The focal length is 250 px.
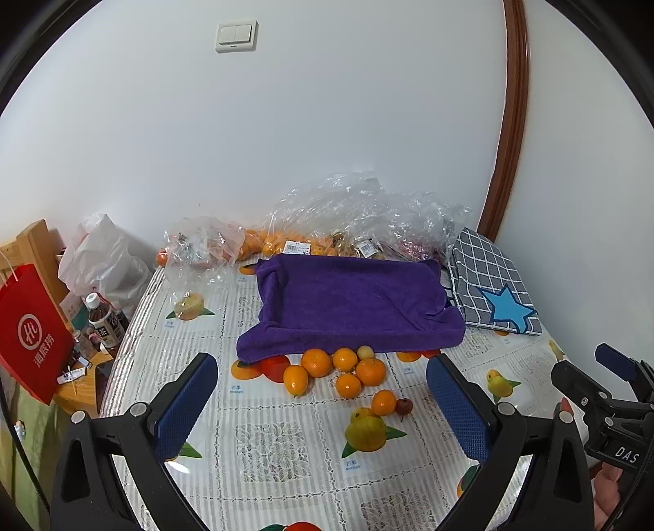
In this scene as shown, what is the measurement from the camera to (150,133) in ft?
1.356

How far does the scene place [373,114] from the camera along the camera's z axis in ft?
1.645

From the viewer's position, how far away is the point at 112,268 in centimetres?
41.5

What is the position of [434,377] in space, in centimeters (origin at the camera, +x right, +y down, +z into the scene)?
(5.1, 4.3, 10.1)

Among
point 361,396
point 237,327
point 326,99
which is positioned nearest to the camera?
point 361,396

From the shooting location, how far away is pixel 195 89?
384mm

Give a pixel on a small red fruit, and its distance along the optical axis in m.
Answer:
[404,405], 0.279 m

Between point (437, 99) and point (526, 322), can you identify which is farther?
point (437, 99)

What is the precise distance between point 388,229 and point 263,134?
0.373 meters

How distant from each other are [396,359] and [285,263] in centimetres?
27.8

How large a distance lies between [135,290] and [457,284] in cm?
75.9

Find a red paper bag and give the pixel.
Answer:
(29, 331)

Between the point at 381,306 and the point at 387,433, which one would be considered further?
the point at 381,306

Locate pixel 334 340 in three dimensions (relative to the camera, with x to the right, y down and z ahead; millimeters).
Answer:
(16, 80, 348)

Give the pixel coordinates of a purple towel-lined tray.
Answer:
[352,302]

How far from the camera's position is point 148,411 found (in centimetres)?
6.1

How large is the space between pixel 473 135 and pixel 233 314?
2.602 feet

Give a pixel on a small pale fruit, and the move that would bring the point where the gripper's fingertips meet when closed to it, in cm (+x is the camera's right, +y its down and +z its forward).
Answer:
(365, 352), offset (6.0, 6.3, 21.2)

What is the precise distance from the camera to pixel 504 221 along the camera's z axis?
2.168ft

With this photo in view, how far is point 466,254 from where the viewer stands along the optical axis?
553mm

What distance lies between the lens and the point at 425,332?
1.184 ft
